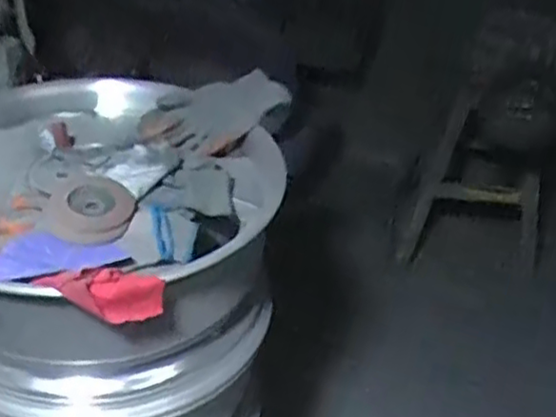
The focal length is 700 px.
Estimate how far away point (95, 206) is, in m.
0.81
